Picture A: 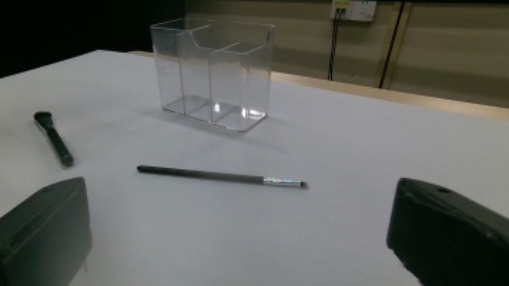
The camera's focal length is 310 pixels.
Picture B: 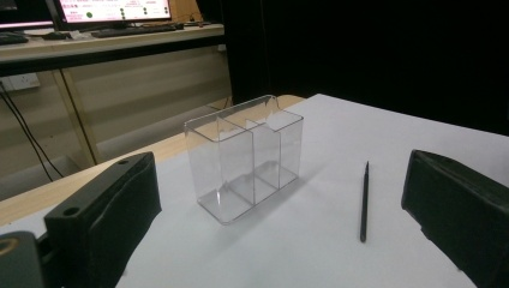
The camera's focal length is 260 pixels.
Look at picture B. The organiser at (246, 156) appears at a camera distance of 259 millimeters.
